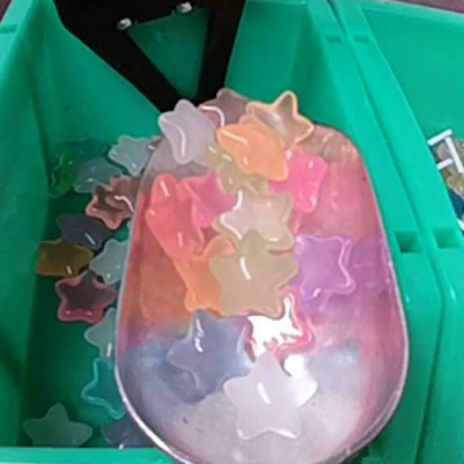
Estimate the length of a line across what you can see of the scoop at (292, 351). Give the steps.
True size ~ 5.6 cm
Opposite edges: (118, 335), (406, 362)
Size in the image = sqrt((406 - 118)**2 + (362 - 335)**2) = 289 px
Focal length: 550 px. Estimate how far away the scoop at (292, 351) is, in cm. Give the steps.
Depth = focal length * true size / size in the image = 550 * 5.6 / 289 = 10.7 cm
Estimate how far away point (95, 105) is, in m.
0.238
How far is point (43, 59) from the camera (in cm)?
21.0
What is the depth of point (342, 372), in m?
0.103
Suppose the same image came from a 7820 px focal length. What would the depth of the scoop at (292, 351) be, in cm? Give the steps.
Depth = focal length * true size / size in the image = 7820 * 5.6 / 289 = 151.5 cm
